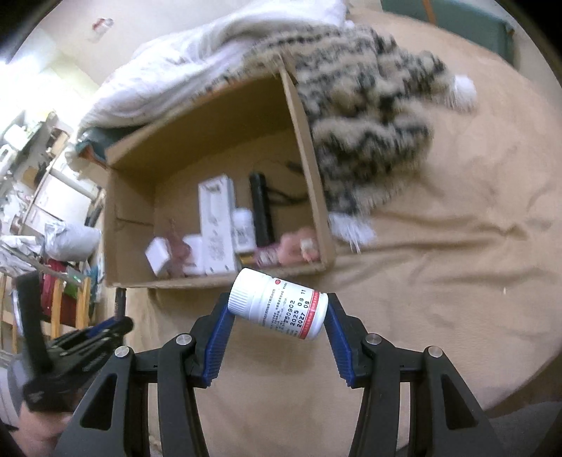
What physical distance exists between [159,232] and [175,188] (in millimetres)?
75

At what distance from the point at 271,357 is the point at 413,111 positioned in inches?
11.53

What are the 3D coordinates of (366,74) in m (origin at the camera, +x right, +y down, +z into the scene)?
(0.120, -0.235, 0.213)

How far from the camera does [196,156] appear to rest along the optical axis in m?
0.284

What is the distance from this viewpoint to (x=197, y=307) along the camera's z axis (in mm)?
256

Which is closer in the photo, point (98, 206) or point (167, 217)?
point (167, 217)

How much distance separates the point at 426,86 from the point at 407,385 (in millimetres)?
421

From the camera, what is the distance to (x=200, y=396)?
0.683ft

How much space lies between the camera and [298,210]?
24.0cm

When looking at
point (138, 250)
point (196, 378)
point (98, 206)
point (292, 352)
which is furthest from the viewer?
point (98, 206)

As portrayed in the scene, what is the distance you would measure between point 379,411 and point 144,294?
0.362m

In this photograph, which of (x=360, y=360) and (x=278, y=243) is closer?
(x=360, y=360)

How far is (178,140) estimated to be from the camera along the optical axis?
23.4cm

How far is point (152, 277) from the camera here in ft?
0.977

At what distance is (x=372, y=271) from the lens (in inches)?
7.75

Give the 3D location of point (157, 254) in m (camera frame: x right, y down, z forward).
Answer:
(-0.180, 0.015, 0.281)

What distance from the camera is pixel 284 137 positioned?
0.254 metres

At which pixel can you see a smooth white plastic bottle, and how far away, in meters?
(281,309), 0.100 meters
